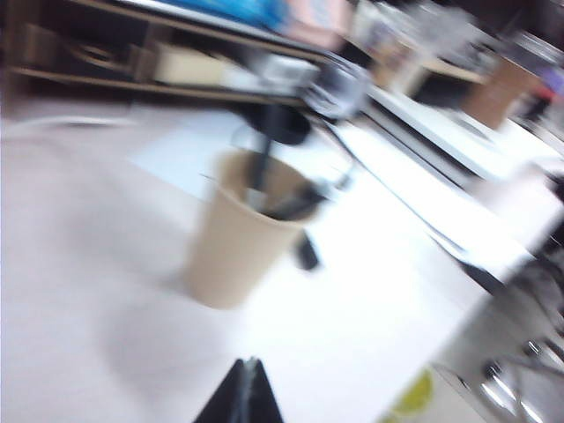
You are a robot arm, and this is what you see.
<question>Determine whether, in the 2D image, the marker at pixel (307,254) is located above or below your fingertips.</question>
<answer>above</answer>
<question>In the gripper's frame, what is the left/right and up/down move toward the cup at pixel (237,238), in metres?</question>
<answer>left by 0.022 / down by 0.046</answer>
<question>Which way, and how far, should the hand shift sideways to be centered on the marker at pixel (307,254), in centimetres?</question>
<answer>right by 2.3</answer>
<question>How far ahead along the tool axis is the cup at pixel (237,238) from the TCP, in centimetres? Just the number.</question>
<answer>13.0</answer>
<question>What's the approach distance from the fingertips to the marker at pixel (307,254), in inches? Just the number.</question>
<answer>8.9</answer>
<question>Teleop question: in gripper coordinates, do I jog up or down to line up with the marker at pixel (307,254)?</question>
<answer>down</answer>
